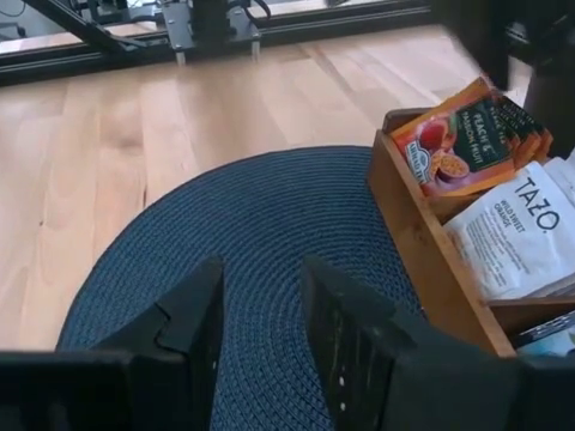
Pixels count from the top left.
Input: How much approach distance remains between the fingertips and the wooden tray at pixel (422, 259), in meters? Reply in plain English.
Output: For the fingertips to be even with the wooden tray at pixel (422, 259), the arm must advance 0.116 metres.
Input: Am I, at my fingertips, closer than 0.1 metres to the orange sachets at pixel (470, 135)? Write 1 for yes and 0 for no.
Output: 0
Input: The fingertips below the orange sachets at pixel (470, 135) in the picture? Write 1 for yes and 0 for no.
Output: 1.
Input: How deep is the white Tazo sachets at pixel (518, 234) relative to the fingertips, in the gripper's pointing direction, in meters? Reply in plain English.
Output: Projected onto the approach axis, the distance from the fingertips to the white Tazo sachets at pixel (518, 234) comes to 0.091 metres.
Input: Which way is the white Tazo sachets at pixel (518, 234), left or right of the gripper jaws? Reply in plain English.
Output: Relative to my fingers, the white Tazo sachets at pixel (518, 234) is on my right.
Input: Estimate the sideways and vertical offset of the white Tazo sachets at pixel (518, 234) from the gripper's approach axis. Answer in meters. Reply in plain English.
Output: The alignment correction needed for the white Tazo sachets at pixel (518, 234) in the gripper's own frame is 0.141 metres right and 0.025 metres down.
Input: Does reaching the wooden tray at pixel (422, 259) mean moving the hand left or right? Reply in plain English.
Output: From the hand's current position, the wooden tray at pixel (422, 259) is to the right.
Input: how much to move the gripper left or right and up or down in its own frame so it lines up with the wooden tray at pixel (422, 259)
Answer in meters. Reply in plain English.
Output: In gripper coordinates, pointing the fingers straight at the wooden tray at pixel (422, 259) calls for a shift of 0.105 metres right and 0.053 metres down.
